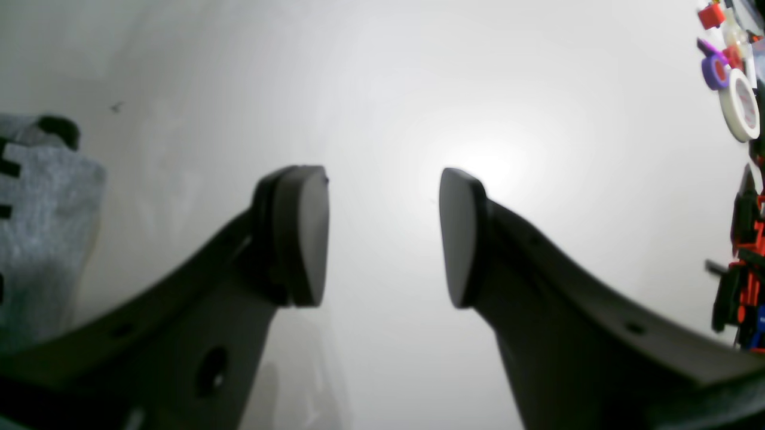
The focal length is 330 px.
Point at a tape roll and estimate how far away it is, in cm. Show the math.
Position in the image: (737, 96)
Opposite edges: (728, 74), (750, 139)
Size in the image = sqrt((750 - 728)**2 + (139 - 74)**2) = 69 px
Actual size ~ 10.3 cm
Distance = focal length * actual size / size in the image = 330 * 10.3 / 69 = 49.3 cm
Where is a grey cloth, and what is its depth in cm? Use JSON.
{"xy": [51, 196], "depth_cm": 17.7}
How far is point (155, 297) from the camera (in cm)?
6.3
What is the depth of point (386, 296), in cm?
25.5
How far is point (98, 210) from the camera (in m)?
0.186
